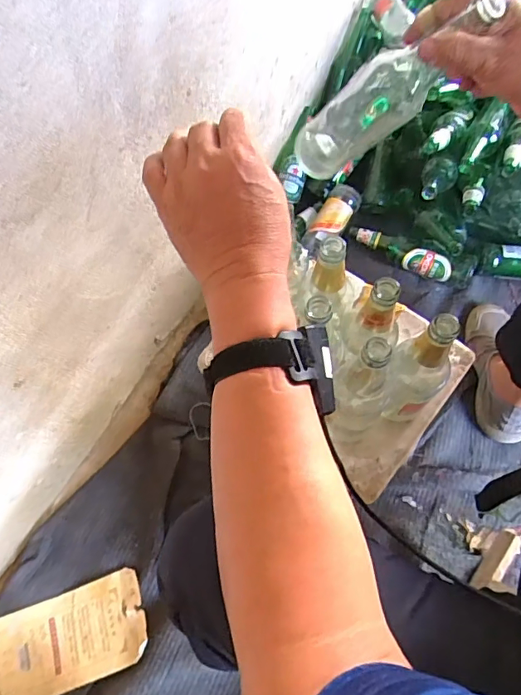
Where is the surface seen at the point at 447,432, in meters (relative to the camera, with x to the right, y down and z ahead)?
(0.342, 0.155, 0.889)

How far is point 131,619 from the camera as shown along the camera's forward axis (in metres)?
0.772

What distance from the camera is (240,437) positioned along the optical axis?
11.67 inches

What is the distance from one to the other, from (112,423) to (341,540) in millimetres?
738

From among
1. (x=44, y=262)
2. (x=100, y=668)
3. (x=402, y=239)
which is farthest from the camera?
(x=402, y=239)

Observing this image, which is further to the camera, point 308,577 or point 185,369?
point 185,369

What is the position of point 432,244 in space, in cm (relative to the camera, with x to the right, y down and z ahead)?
(33.7, -20.2, 95.3)

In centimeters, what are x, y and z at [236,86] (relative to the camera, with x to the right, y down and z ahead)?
(-3.8, -42.0, 78.4)

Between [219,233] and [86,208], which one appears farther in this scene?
[86,208]

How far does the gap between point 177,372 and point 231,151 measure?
0.640 m

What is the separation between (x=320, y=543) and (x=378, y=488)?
407 mm

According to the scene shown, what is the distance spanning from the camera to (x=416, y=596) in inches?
14.12

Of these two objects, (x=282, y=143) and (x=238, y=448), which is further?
(x=282, y=143)

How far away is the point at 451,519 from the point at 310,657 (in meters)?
0.679

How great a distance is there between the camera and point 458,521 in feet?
2.732

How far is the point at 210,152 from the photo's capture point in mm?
323

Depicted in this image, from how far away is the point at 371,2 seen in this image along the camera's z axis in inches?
40.74

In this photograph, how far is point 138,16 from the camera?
536 millimetres

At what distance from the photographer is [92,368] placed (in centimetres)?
79.4

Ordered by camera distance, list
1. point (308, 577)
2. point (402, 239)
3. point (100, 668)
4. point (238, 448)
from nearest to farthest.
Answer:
point (308, 577)
point (238, 448)
point (100, 668)
point (402, 239)

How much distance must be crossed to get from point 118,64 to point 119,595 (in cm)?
77.0

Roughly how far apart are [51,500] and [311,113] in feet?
3.152

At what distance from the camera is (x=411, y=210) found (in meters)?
1.071
